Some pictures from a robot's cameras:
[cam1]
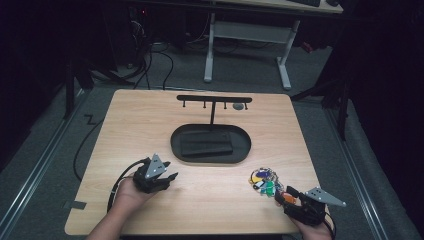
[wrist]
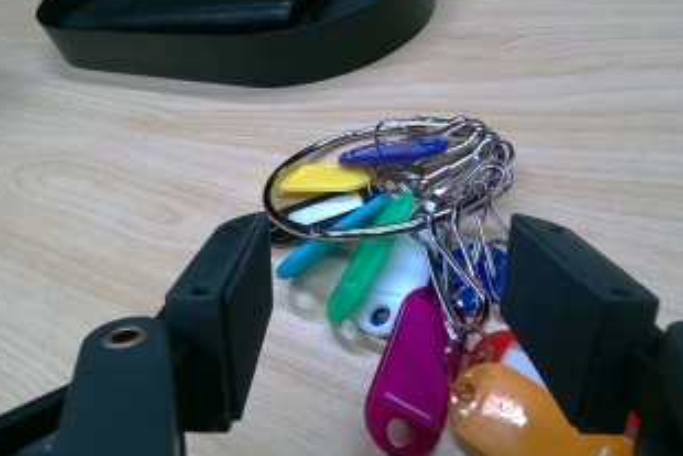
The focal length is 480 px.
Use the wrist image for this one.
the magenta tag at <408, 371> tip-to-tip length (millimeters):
38
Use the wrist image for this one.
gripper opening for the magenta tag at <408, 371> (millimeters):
18
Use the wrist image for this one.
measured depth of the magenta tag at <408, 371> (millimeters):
123
